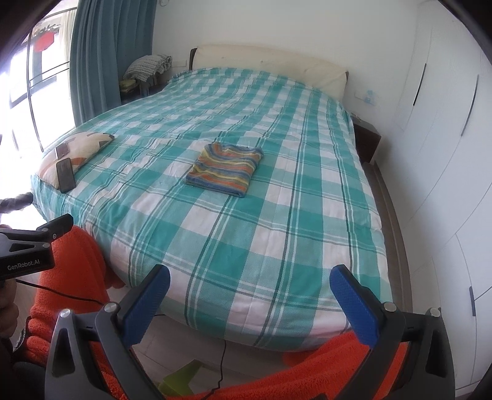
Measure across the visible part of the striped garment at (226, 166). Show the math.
Real span ≈ 19.0 cm
Edges: (197, 159), (253, 173)
Apparent span = √((253 - 197)² + (173 - 159)²) = 58 px
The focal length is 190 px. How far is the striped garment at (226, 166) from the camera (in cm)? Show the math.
Distance = focal length · real span / apparent span = 190 · 19.0 / 58 = 62.2 cm
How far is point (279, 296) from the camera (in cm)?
35.5
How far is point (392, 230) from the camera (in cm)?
116.5
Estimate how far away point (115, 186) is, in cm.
50.8
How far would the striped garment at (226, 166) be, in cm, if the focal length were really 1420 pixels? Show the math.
Distance = focal length · real span / apparent span = 1420 · 19.0 / 58 = 465.2 cm
